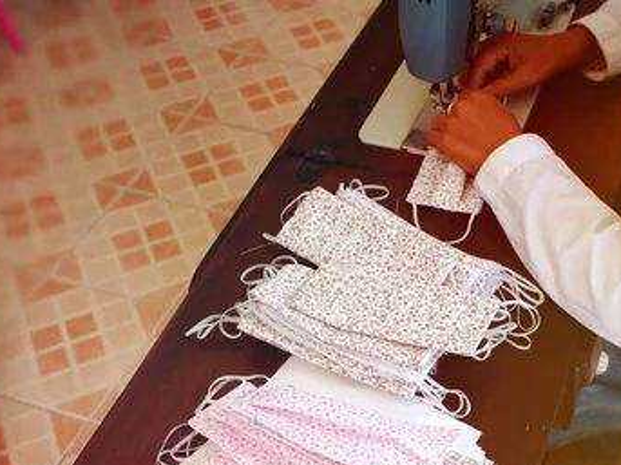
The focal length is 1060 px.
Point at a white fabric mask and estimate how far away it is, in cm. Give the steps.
Position in the image: (402, 310)
Edges: (301, 288), (511, 330)
Size in the image = sqrt((511 - 301)**2 + (330 - 288)**2) = 214 px
Actual size ~ 18.4 cm
Distance from the camera = focal length * actual size / size in the image = 1060 * 18.4 / 214 = 91.1 cm
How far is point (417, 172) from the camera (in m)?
1.053
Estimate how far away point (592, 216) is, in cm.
92.1
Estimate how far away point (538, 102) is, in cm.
113.1
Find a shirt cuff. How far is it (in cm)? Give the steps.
Position in the image: (509, 163)
Edges: (477, 189), (542, 138)
Size in the image = sqrt((542 - 477)**2 + (189 - 138)**2) = 83 px
Actual size ~ 7.6 cm
Distance from the camera = focal length * actual size / size in the image = 1060 * 7.6 / 83 = 97.1 cm
